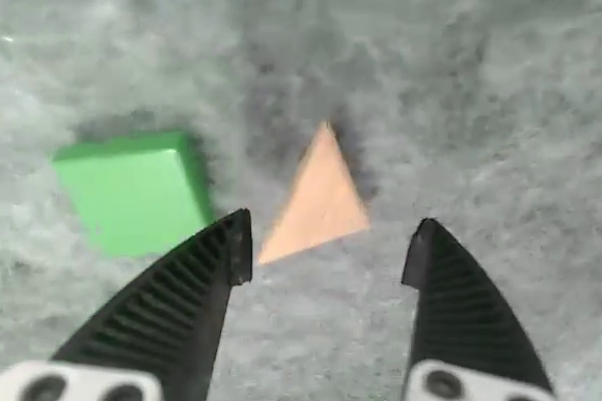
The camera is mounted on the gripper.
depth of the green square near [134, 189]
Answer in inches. 4.8 inches
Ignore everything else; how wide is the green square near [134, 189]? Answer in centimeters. 3.6 centimeters
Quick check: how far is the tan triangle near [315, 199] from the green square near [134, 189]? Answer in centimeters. 4.8 centimeters
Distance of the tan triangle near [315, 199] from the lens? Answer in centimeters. 13.0 centimeters
